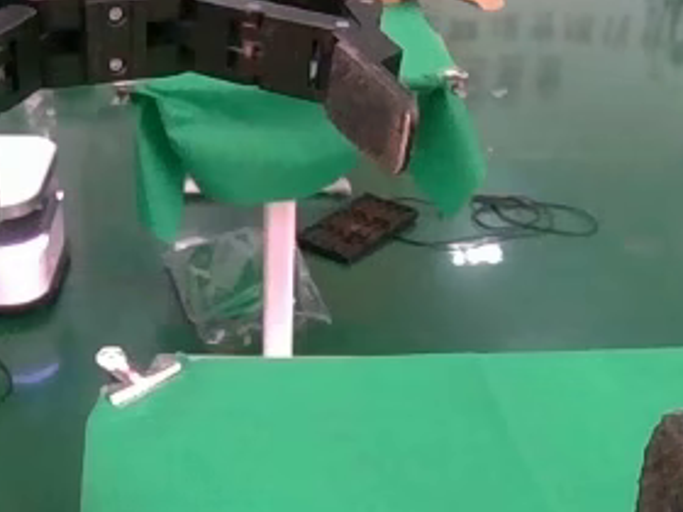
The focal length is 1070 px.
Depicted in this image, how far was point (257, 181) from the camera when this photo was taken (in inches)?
75.35

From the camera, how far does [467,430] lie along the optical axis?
0.839m

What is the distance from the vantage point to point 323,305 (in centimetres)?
257.3

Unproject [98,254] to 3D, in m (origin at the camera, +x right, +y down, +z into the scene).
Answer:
(-0.599, -0.002, 2.582)

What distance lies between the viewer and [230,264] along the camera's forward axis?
242.5cm

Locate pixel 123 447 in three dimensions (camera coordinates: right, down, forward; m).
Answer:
(-0.167, 0.146, 0.789)

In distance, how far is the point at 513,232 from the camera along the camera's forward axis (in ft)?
9.608

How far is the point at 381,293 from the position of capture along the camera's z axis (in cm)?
262.3

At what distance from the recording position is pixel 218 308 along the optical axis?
235.7cm

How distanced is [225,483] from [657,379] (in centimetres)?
38.6

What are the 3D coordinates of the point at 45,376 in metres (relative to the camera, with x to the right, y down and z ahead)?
(-0.609, 0.246, 2.120)

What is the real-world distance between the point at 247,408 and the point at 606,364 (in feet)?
1.029

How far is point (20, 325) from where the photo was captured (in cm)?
228.0

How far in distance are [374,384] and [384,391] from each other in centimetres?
1.2

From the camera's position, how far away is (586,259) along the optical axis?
2.785 metres
